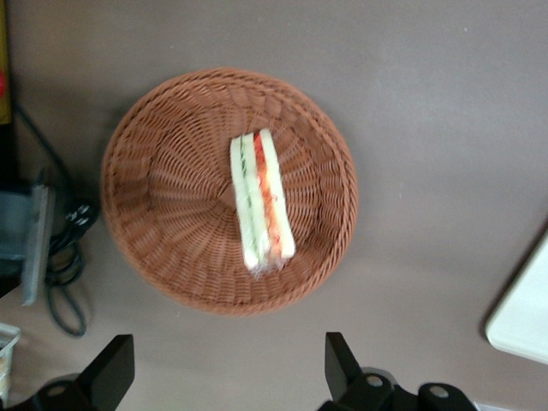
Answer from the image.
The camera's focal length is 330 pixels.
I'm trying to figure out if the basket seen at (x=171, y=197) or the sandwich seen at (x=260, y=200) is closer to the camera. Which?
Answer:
the sandwich
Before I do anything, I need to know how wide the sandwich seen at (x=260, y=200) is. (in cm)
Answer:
4.9 cm
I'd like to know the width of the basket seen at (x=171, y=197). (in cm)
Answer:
28.5 cm
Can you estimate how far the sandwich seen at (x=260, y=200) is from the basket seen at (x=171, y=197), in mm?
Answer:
143 mm
